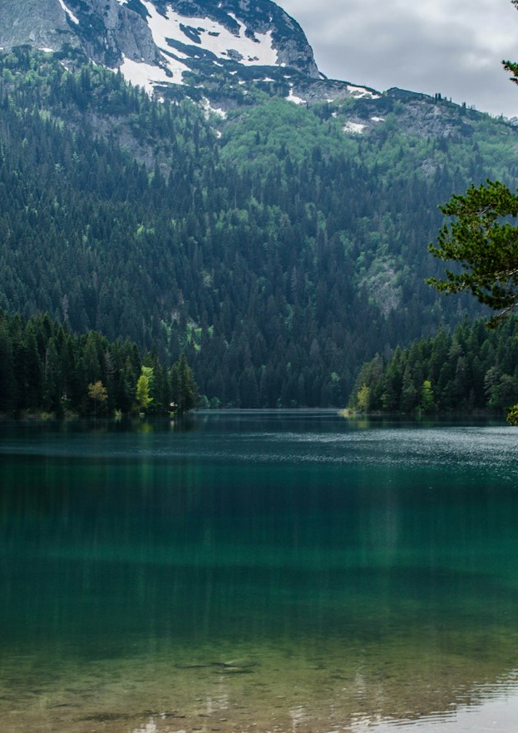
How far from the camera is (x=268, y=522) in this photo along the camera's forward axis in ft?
169

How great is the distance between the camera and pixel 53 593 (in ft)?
112

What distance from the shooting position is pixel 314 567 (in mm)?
39337

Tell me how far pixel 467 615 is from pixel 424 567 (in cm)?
841

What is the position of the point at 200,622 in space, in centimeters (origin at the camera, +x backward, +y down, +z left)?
(-3012, 774, 176)

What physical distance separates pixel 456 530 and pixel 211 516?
13.2 meters

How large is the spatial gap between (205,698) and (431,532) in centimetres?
2731

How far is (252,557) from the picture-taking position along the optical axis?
4134 cm

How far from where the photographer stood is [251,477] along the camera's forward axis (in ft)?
246

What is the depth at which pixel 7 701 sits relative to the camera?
22.4m

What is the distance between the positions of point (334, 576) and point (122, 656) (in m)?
12.9

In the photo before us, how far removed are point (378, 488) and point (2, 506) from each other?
2500cm

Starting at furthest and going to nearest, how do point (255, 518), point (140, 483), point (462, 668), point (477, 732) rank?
point (140, 483)
point (255, 518)
point (462, 668)
point (477, 732)

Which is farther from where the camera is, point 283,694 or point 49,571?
point 49,571

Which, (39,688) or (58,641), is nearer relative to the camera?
(39,688)

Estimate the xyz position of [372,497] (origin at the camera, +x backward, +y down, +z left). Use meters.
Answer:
(-61.42, 8.16, -7.06)

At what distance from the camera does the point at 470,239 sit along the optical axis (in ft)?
51.3

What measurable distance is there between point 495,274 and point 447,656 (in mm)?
13987

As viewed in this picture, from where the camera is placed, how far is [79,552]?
4241 centimetres

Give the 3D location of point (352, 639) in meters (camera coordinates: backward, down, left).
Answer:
(-28.01, 7.66, -2.63)

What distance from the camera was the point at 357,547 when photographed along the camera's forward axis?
43.8 metres

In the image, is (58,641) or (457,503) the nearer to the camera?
(58,641)

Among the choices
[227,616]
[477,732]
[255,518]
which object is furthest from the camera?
[255,518]
